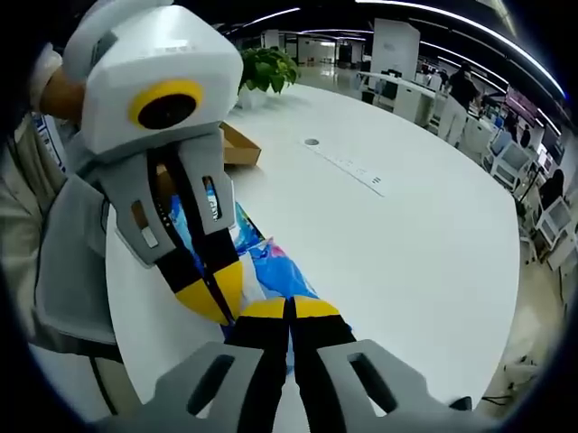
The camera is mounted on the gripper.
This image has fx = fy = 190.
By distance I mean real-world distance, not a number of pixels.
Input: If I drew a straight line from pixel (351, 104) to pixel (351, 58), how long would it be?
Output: 577.4 cm
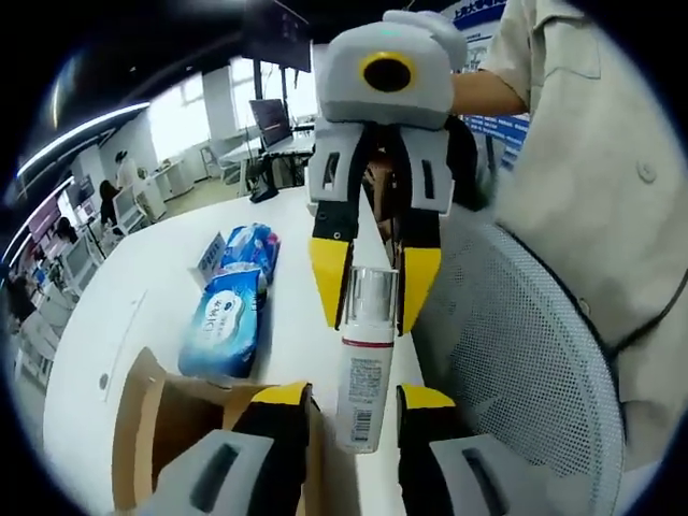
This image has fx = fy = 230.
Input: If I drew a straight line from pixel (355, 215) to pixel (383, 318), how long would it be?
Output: 5.6 cm
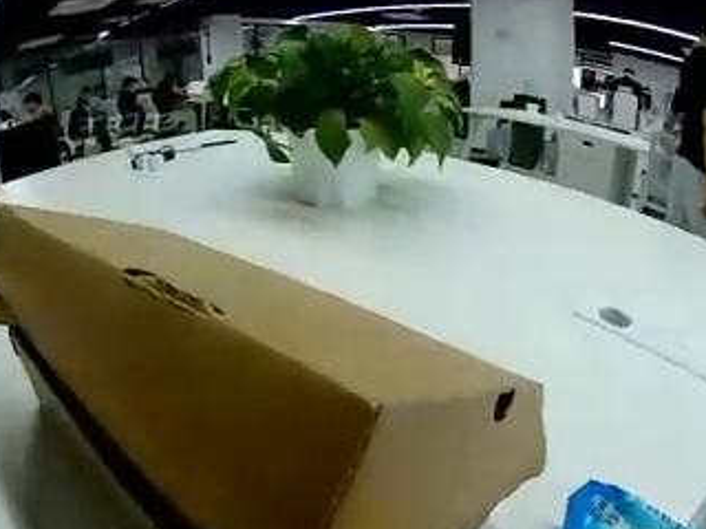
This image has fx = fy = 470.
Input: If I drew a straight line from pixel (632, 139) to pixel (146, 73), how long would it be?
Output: 599.9 cm
